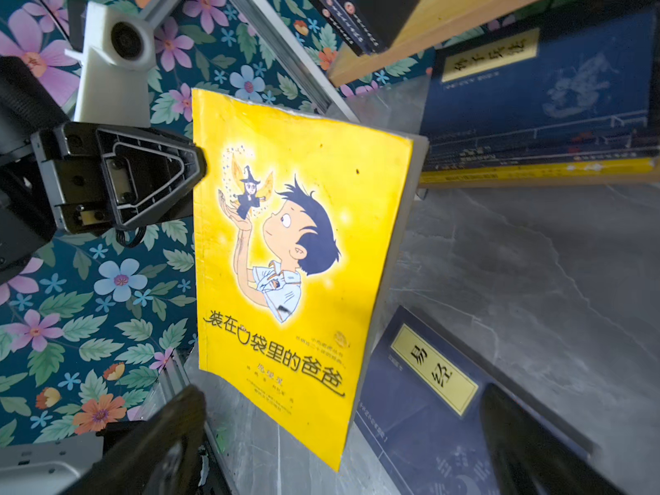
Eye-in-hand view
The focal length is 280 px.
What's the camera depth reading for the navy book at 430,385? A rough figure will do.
Roughly 282 mm.

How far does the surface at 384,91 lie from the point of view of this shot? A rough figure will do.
Roughly 607 mm.

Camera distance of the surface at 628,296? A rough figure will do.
Roughly 219 mm.

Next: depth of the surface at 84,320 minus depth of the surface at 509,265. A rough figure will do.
Roughly 297 mm.

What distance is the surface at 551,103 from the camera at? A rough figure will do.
Roughly 234 mm.

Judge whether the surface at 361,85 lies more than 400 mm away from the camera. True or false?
True.

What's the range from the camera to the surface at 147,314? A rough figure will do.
Roughly 654 mm.

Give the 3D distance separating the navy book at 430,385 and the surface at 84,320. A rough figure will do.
Roughly 675 mm.

